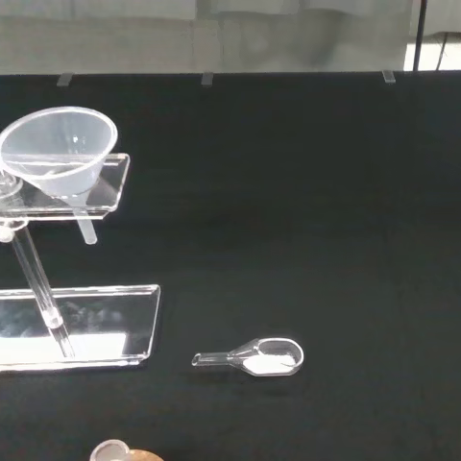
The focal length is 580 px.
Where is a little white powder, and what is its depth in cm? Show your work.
Location: (269, 361)
Edges: (243, 364), (294, 364)
Size in the image = 294 − 243 = 51 px
Actual size ≈ 4.9 cm
Distance from the camera = focal length × actual size / size in the image = 580 × 4.9 / 51 = 55.7 cm
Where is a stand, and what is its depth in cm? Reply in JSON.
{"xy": [62, 326], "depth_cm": 59.5}
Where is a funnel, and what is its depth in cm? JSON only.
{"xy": [58, 153], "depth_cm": 48.8}
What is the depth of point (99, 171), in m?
0.462
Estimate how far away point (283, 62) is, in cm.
137.2
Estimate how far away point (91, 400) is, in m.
0.538
